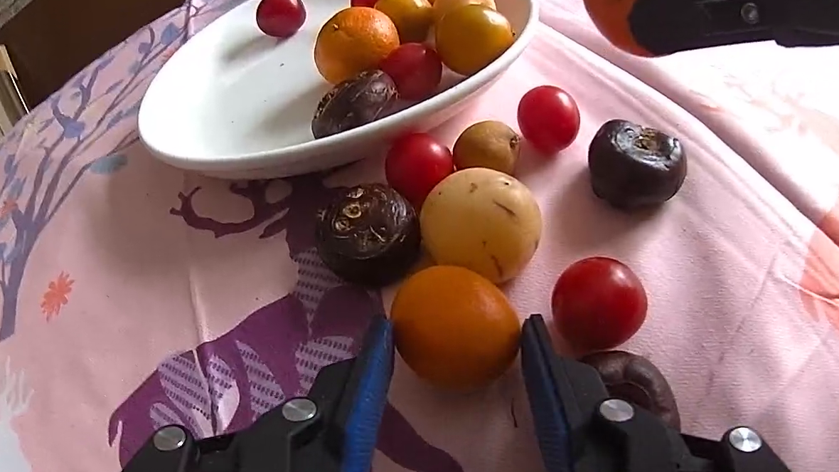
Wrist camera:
What gripper opening do I need for the small orange at x=456, y=328?
(A) 2.0 cm
(B) 7.5 cm
(C) 3.9 cm
(D) 14.7 cm
C
How far is it from the small orange at x=456, y=328 over to the dark passion fruit at x=638, y=167?
(A) 19.9 cm
(B) 9.8 cm
B
Can you tell how far the dark passion fruit at x=638, y=167 is from the camera?
(A) 16.0 cm
(B) 10.0 cm
(C) 25.6 cm
A
